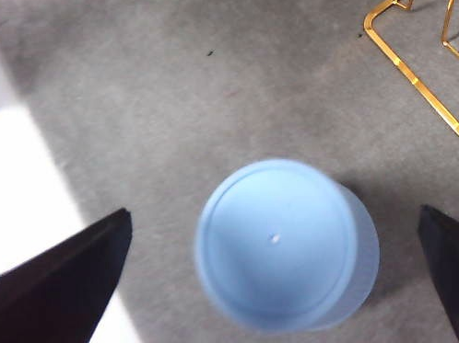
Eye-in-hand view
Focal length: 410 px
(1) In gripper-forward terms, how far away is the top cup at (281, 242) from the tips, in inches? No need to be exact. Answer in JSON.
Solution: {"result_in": 2}
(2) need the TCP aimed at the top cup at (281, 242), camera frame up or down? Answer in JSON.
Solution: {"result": "down"}
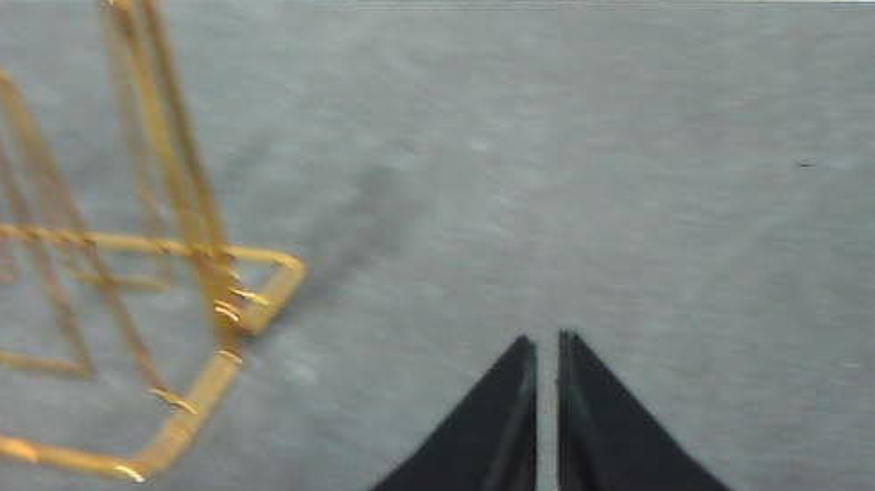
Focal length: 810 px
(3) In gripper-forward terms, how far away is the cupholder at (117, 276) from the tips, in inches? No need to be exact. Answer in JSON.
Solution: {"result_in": 9}
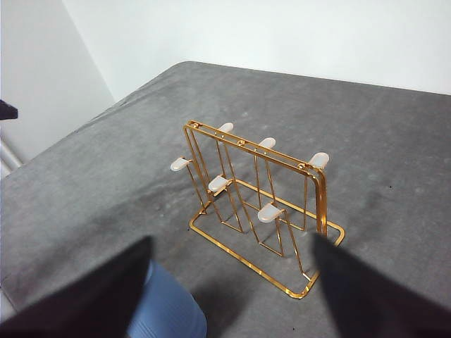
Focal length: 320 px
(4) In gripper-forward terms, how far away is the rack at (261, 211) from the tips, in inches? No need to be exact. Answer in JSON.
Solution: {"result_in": 8}
